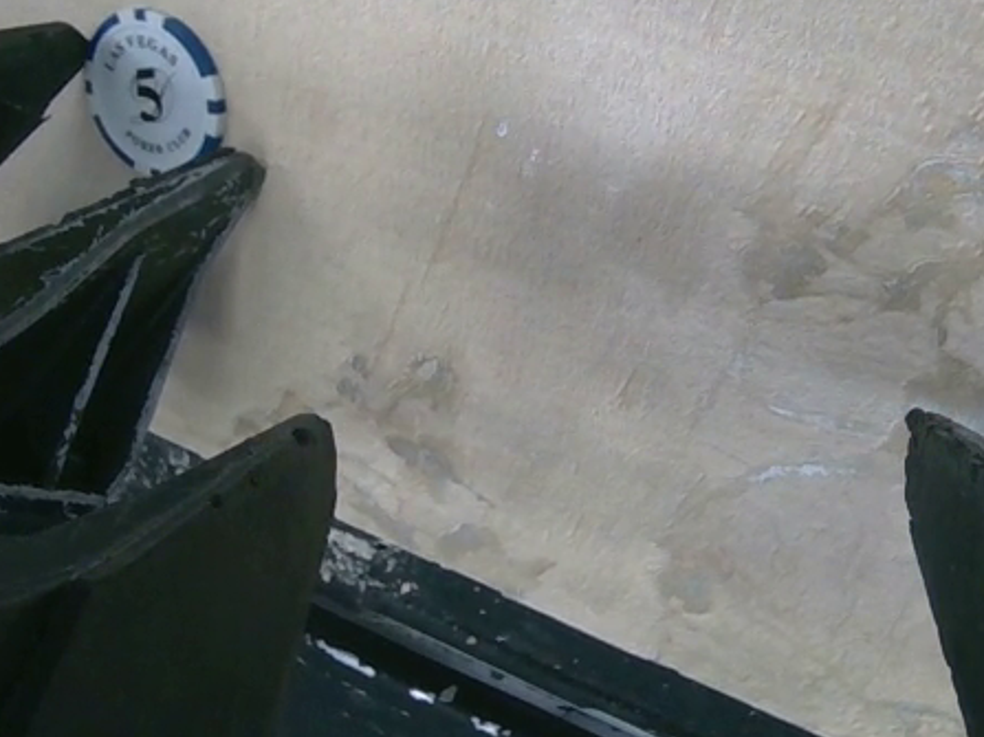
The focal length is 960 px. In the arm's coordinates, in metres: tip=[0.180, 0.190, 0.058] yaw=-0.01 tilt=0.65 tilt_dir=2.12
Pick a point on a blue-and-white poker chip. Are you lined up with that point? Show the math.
Blue-and-white poker chip: at (152, 75)
Spot straight below the gripper: (711, 341)
Gap right in the picture ≈ -0.136 m
Gap up in the picture ≈ 0.050 m
Picture right, in the arm's axes = (cos(yaw), sin(yaw)) = (cos(-0.01), sin(-0.01)) = (1.000, -0.010)
Picture up, in the arm's axes = (-sin(yaw), cos(yaw)) = (0.010, 1.000)
Move = gap right · picture right + gap up · picture up = -0.136 · (1.000, -0.010) + 0.050 · (0.010, 1.000) = (-0.136, 0.051) m
Target = tip + move = (0.180, 0.190) + (-0.136, 0.051) = (0.044, 0.241) m
Distance to move = √((-0.136)² + 0.051²) = 0.145 m
Lined up (within 0.02 m)? 0.145 ≥ 0.02, so no
